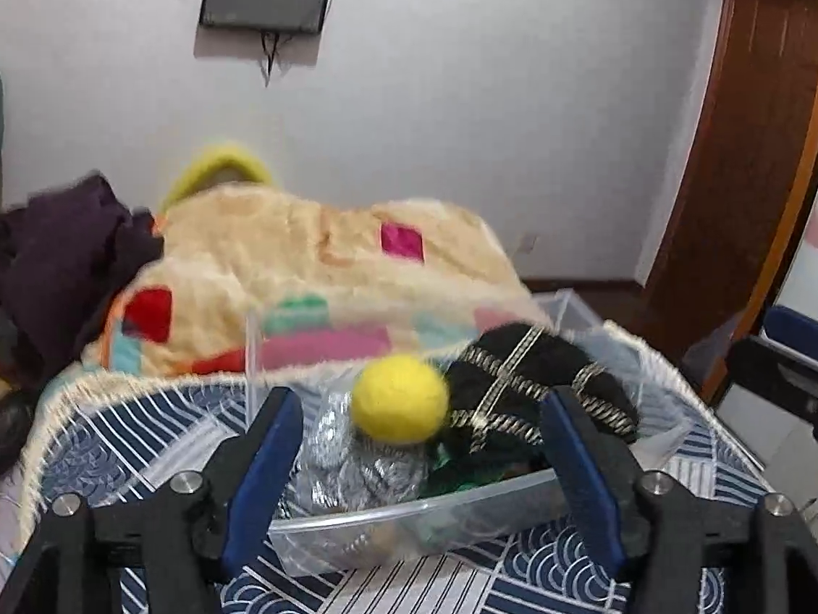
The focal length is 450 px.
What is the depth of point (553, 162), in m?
1.862
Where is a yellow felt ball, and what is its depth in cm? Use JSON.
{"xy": [400, 393], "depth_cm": 20.7}
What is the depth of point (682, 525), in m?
0.062
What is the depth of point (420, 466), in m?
0.216
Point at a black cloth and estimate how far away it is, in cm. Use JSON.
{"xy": [54, 259], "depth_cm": 47.5}
